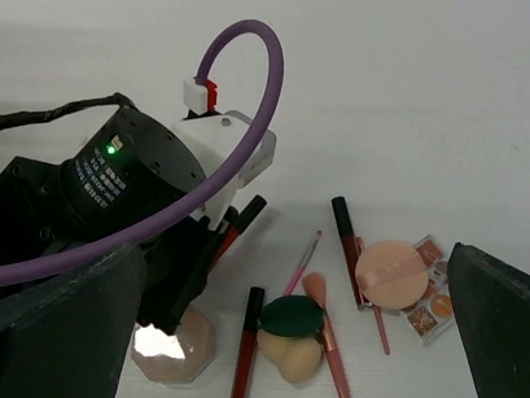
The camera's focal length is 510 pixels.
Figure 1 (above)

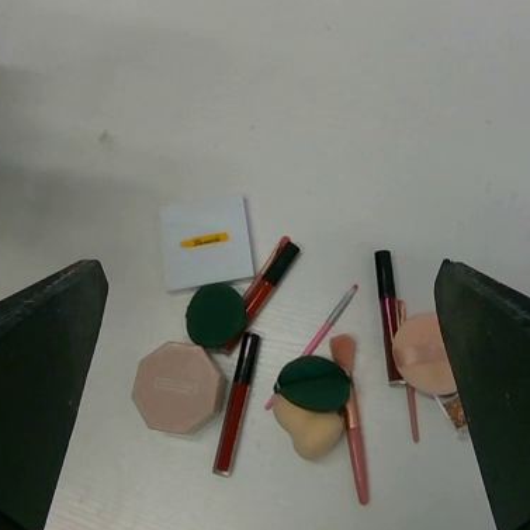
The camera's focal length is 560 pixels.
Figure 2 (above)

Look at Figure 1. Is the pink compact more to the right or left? right
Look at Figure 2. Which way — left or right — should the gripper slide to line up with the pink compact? left
